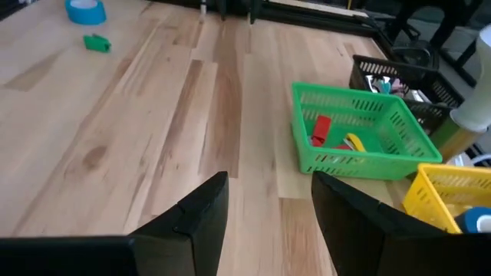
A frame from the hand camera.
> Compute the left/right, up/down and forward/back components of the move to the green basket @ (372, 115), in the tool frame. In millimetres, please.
In the end effector's own frame, reaching the green basket @ (372, 115) takes a move of 157 mm to the right, 35 mm down and 239 mm forward.
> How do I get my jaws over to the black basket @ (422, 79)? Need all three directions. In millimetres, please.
Seen from the gripper's frame, the fingertips reach the black basket @ (422, 79) by moving 285 mm to the right, 2 mm up and 341 mm forward.
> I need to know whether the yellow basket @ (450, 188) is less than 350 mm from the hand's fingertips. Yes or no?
yes
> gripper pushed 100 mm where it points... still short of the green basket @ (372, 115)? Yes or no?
yes
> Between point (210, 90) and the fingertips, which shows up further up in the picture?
Point (210, 90) is further up in the picture.
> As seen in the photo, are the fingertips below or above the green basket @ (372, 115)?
The fingertips appear below the green basket @ (372, 115) in the photo.
